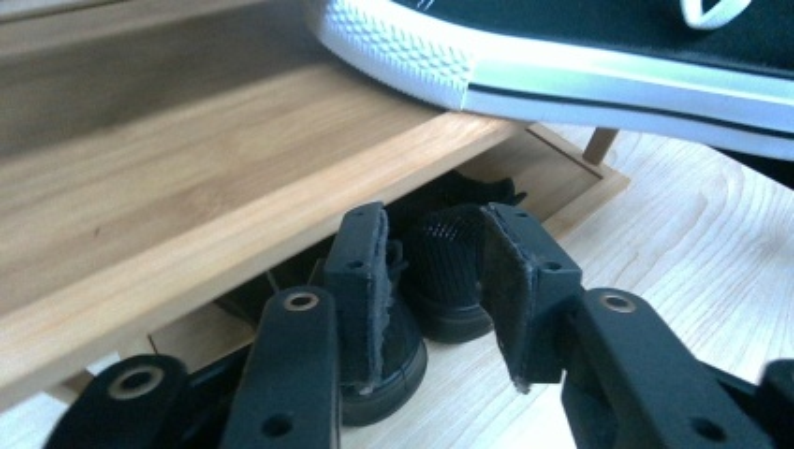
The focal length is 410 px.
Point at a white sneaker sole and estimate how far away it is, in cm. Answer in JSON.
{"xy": [467, 70], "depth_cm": 15.5}
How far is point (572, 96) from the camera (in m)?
0.156
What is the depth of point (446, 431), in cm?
26.5
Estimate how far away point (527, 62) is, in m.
0.151
